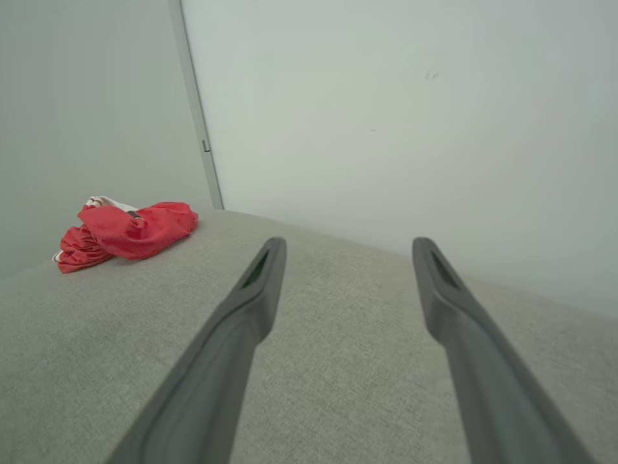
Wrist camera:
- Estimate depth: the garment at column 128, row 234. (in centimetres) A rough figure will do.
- Approximately 47 centimetres
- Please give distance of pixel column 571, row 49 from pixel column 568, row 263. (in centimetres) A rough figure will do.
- Approximately 30 centimetres
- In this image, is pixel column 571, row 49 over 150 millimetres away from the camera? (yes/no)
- Yes
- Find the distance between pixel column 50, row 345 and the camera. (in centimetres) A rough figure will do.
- Approximately 34 centimetres
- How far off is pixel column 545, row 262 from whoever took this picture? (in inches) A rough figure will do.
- Approximately 18 inches
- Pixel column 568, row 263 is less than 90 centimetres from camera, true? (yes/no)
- Yes
